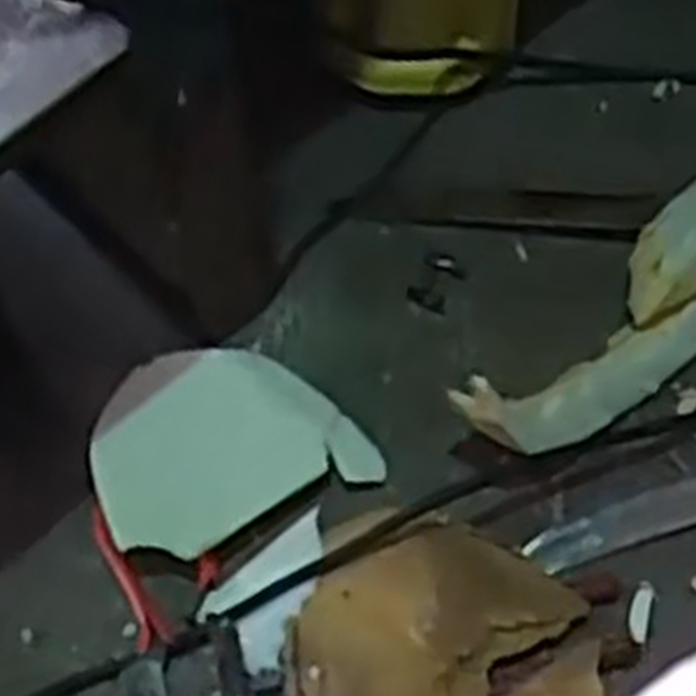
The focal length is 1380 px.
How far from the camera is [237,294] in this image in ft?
2.266

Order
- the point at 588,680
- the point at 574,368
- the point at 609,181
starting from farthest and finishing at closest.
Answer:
the point at 609,181
the point at 574,368
the point at 588,680

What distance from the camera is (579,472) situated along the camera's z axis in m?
0.658

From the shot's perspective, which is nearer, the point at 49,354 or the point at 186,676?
the point at 186,676

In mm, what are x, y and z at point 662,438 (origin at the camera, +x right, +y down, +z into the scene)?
(153, 44, 660)

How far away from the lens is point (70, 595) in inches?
25.06

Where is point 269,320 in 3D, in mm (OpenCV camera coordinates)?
(-40, -14, 700)

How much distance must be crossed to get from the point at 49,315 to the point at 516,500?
0.256 metres

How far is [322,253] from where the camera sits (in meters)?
0.717

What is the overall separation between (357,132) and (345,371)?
0.139 meters

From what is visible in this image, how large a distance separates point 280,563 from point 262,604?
0.024 m

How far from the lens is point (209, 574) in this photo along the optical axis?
62.9 cm

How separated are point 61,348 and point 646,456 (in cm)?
30.1

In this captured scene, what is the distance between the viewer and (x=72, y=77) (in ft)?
1.547

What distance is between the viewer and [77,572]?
0.645m

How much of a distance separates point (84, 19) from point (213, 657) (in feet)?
0.905

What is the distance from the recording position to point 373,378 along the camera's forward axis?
69.5cm

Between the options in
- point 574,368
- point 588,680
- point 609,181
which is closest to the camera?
point 588,680

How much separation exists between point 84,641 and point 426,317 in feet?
0.773

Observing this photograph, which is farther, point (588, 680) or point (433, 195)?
point (433, 195)

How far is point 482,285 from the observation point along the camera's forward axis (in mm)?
727

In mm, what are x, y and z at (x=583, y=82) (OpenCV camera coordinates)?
(134, -151, 780)

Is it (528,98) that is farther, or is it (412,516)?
(528,98)
